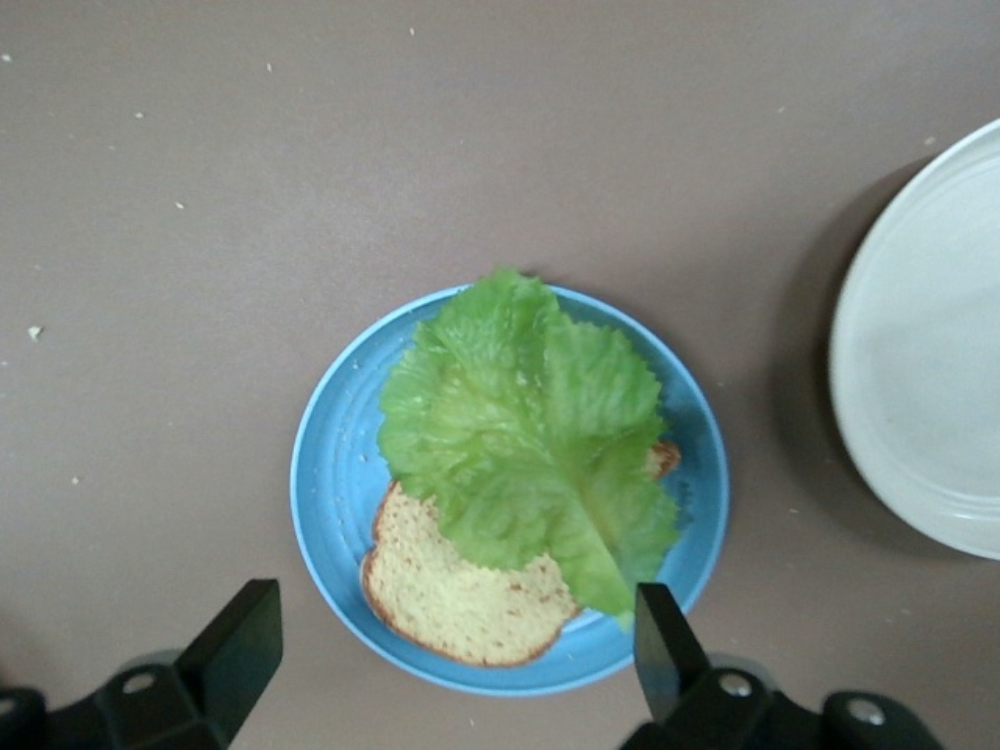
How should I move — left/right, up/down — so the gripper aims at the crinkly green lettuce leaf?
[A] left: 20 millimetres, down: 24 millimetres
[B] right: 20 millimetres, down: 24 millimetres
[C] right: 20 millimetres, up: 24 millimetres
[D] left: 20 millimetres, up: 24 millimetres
C
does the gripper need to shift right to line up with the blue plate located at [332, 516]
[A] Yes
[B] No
B
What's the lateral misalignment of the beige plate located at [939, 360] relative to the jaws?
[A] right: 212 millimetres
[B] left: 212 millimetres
A
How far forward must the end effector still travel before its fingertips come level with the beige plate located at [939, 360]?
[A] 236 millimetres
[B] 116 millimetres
B
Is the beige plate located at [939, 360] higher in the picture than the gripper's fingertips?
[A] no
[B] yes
B
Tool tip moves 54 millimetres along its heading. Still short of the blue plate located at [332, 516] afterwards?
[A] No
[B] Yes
B
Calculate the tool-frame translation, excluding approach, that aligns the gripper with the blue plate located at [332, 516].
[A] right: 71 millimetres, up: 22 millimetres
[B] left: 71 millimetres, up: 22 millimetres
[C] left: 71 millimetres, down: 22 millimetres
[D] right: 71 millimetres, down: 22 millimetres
C
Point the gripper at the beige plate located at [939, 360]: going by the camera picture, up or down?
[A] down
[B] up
B
